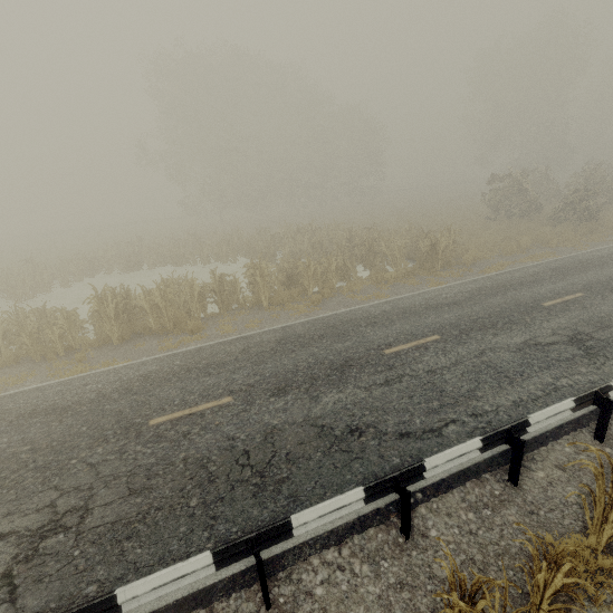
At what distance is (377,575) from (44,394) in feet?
29.3

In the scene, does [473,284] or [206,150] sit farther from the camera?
[206,150]

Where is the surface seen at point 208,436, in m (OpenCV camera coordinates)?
(-1.92, 2.52, 6.82)

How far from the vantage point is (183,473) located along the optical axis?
5.97m

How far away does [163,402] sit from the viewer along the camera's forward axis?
8.01 meters

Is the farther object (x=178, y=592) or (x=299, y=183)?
(x=299, y=183)

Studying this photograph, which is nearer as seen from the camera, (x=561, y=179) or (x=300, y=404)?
(x=300, y=404)

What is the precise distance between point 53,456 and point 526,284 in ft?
49.5

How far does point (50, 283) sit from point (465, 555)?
24529mm

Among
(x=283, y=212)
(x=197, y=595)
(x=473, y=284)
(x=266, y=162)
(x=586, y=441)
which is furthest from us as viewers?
(x=283, y=212)

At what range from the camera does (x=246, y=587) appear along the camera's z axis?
14.4ft

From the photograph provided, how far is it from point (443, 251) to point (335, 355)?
1094cm

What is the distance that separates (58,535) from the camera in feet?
16.5

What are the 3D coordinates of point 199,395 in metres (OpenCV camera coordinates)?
(-2.50, 2.08, 8.15)

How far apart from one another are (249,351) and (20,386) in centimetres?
655

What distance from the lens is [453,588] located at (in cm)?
338

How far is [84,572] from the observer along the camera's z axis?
179 inches

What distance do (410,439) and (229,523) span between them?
3.36 metres

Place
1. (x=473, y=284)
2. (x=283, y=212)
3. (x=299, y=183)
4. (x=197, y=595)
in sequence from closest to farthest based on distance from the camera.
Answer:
(x=197, y=595)
(x=473, y=284)
(x=299, y=183)
(x=283, y=212)

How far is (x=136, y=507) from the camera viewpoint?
541 cm

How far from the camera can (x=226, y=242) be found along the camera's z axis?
24576mm

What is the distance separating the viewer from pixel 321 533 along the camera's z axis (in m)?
4.91
